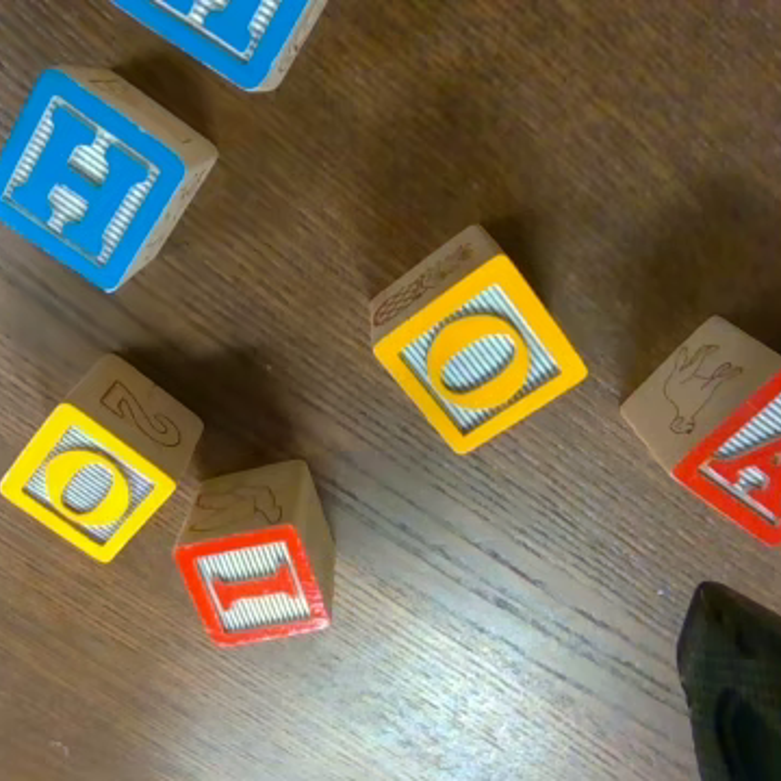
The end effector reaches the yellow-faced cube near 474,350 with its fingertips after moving four centimetres to the right, two centimetres up and five centimetres forward.
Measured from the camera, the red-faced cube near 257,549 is sixteen centimetres away.
